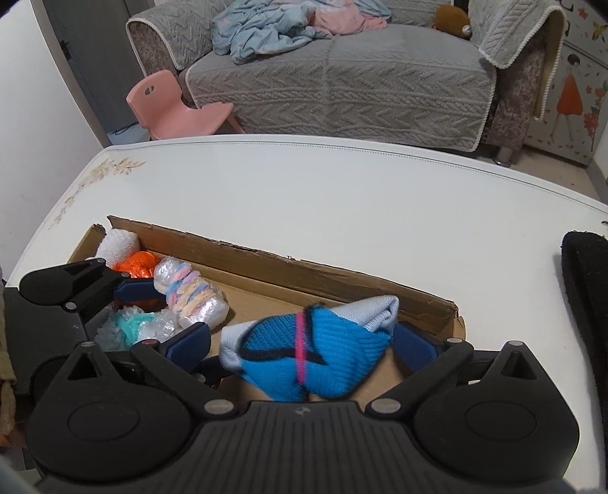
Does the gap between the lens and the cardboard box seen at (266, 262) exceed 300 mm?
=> No
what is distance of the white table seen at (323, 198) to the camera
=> Approx. 264 mm
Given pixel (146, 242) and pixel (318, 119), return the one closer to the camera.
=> Pixel (146, 242)
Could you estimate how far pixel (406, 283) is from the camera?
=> Approx. 203 mm
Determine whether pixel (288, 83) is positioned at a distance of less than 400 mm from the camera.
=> No
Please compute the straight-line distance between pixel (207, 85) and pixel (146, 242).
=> Approx. 1002 mm
